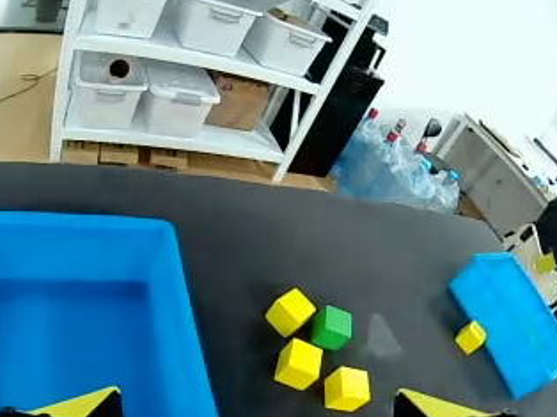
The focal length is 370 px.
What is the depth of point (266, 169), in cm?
194.8
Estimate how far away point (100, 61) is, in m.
1.203
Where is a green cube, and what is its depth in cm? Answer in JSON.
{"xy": [332, 330], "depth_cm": 34.6}
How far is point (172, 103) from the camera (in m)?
1.406
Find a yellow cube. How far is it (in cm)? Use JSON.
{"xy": [300, 361], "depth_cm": 30.7}
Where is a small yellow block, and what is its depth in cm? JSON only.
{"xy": [348, 384], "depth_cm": 30.9}
